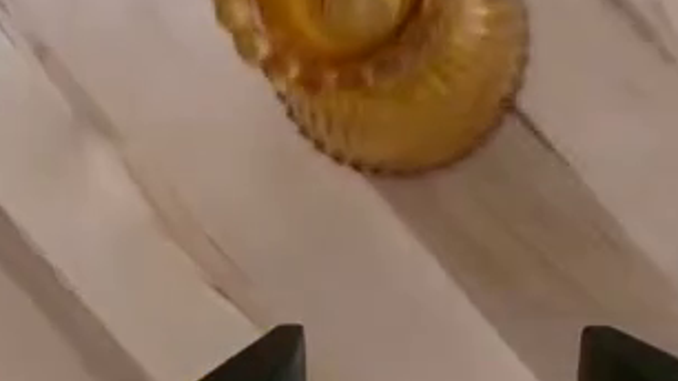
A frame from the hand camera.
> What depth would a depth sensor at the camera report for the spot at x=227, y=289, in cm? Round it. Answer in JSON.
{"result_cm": 21}
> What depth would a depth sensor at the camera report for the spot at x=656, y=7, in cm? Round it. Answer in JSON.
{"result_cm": 18}
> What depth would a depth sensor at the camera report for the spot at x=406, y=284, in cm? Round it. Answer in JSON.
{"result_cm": 20}
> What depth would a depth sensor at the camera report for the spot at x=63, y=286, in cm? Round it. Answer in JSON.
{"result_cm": 22}
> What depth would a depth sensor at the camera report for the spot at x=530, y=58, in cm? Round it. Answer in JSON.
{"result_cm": 19}
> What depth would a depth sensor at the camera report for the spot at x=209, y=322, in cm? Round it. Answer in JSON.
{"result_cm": 21}
